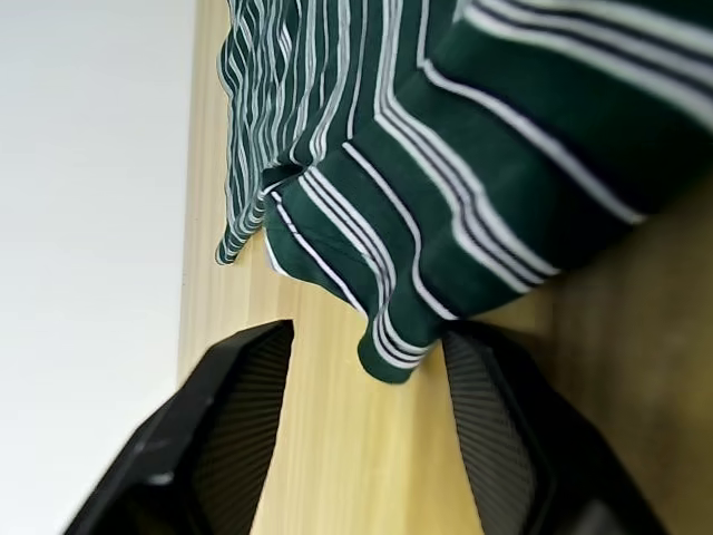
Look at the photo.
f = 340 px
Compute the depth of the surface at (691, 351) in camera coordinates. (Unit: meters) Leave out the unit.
0.065
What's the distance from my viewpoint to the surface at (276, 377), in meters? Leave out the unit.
0.087
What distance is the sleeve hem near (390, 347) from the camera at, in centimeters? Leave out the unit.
10.4
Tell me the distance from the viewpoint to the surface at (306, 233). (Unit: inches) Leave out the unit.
5.3
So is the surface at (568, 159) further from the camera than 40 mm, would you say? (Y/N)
Y
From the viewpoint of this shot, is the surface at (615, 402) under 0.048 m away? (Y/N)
N
